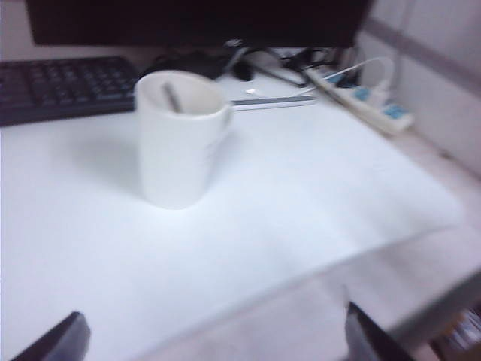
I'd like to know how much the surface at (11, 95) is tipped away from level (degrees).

1 degree

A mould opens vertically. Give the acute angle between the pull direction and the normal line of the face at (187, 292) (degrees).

2 degrees

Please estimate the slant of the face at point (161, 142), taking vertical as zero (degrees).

5 degrees

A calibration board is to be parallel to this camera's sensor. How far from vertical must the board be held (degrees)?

40 degrees

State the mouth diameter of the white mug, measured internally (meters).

0.078 m

